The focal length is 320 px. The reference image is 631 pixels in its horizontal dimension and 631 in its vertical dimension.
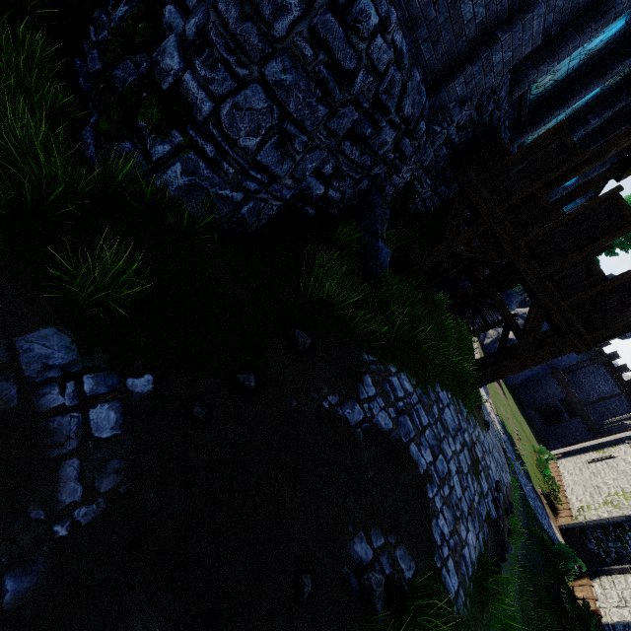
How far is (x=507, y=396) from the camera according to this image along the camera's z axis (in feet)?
115

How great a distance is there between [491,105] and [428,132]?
101 inches

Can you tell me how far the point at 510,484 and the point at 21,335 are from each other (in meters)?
10.9

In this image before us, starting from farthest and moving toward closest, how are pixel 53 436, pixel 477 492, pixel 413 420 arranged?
pixel 477 492, pixel 413 420, pixel 53 436

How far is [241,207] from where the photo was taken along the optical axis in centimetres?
477

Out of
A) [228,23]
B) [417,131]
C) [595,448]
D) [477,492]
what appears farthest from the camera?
[595,448]

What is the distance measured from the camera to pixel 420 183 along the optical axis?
943 cm

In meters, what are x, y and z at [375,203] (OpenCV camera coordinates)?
(1.40, -2.62, 7.39)

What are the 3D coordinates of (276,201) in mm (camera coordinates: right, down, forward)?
(-642, -1877, 5199)

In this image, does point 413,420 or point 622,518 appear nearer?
point 413,420

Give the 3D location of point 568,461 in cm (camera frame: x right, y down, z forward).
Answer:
(2536, 1468, 3164)

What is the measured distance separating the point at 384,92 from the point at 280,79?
2.18 meters

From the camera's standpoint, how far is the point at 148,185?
14.0 ft

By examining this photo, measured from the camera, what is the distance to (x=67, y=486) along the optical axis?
8.27ft

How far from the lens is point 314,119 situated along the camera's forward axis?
14.3 ft

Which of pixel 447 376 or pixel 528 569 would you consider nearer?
pixel 447 376

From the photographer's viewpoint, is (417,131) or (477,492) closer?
(477,492)

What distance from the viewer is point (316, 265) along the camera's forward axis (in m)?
5.90

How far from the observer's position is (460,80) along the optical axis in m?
6.36

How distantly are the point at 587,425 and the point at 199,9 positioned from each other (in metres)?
51.3

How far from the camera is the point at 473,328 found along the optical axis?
1784 cm

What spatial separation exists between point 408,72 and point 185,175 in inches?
165

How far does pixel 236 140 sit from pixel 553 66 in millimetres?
9280
